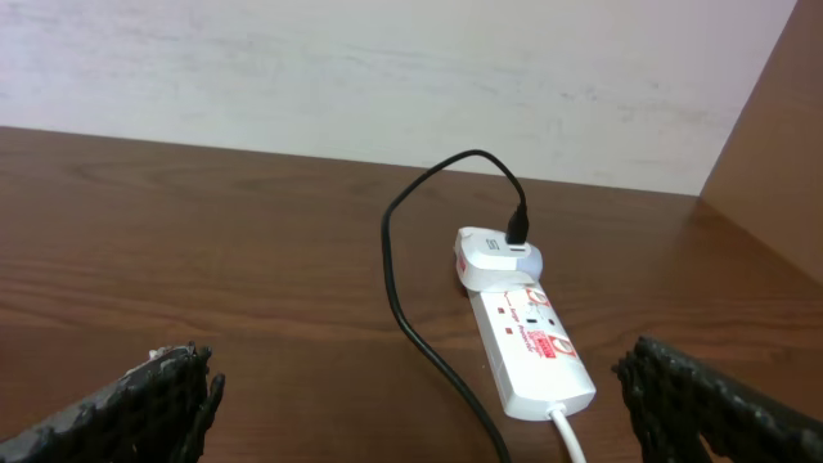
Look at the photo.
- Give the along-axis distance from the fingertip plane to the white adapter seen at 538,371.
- 0.14 m
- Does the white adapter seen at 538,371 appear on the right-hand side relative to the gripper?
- Yes
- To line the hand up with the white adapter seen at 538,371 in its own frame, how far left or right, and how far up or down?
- Right: 0.09 m; down: 0.13 m
